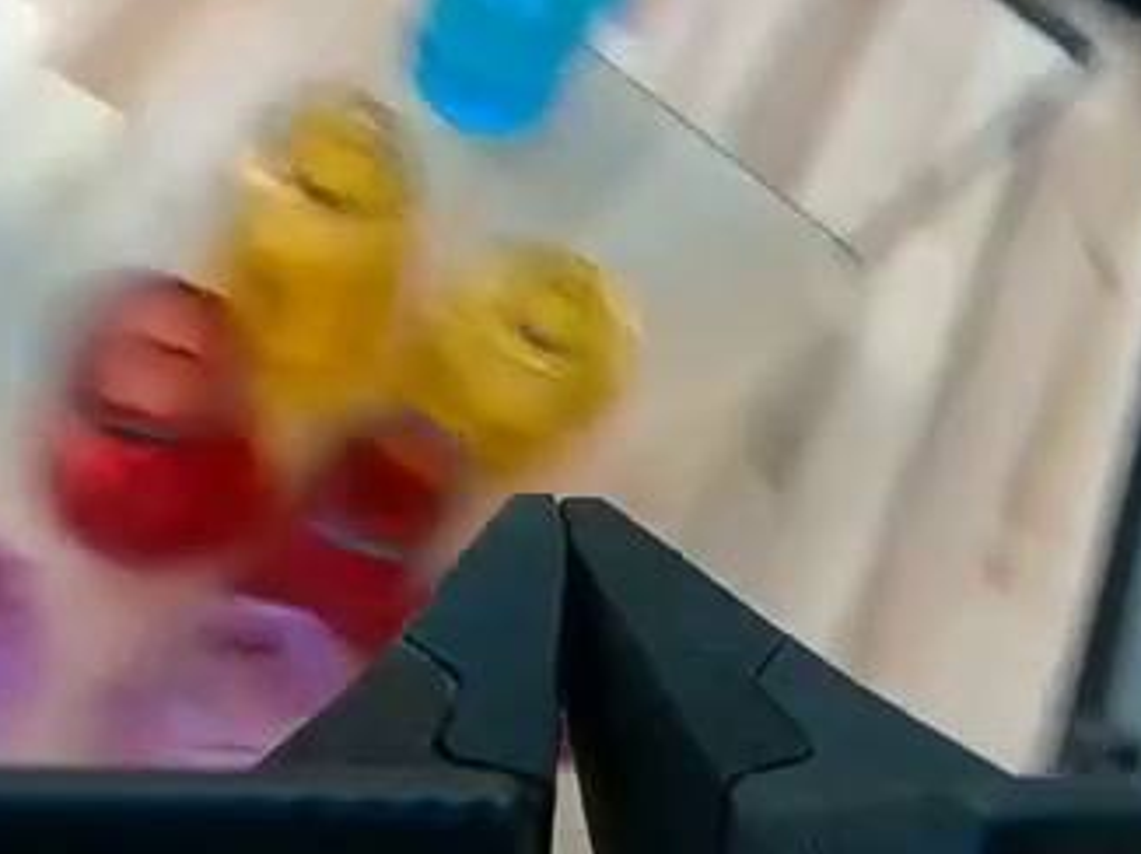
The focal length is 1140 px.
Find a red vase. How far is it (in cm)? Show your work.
Pixel: (159, 477)
Edge pixels: (52, 437), (248, 401)
Size in pixels = √((248 - 52)² + (437 - 401)²) = 199 px
True size ≈ 4.8 cm
Depth = focal length × true size / size in pixels = 1140 × 4.8 / 199 = 27.5 cm
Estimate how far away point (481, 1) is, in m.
0.375
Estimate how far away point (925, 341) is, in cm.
51.0
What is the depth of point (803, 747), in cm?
6.1
